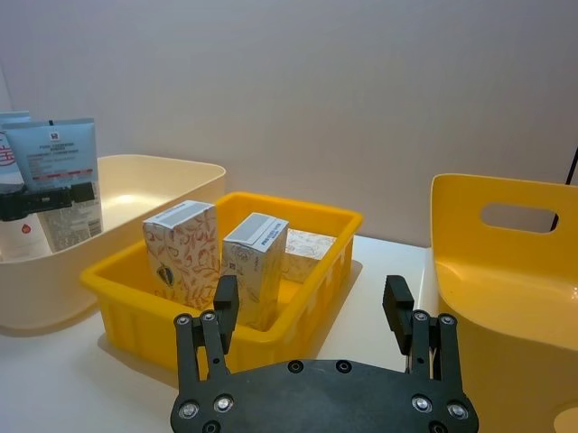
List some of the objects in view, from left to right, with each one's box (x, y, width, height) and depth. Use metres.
1. cream plastic bin: [0, 155, 226, 174]; 0.304 m
2. blue squeeze tube: [5, 119, 97, 133]; 0.344 m
3. yellow plastic basket: [81, 193, 281, 179]; 0.271 m
4. small patterned box: [143, 200, 76, 109]; 0.307 m
5. small patterned box: [221, 213, 66, 118]; 0.264 m
6. small patterned box: [282, 229, 54, 54]; 0.396 m
7. yellow bin with handle: [431, 174, 147, 259]; 0.398 m

